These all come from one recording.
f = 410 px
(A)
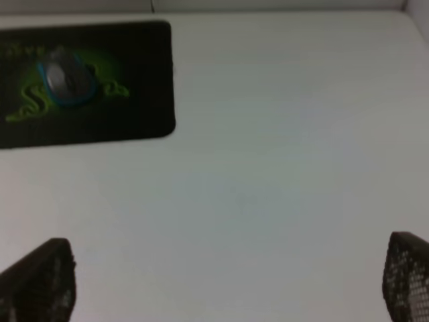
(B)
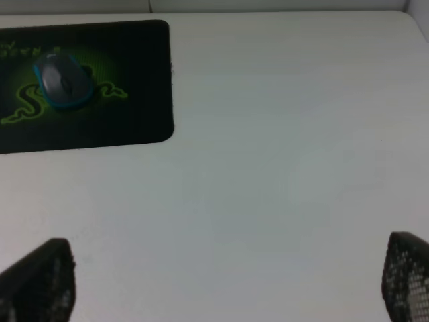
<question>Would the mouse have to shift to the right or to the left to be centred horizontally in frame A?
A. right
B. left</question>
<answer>A</answer>
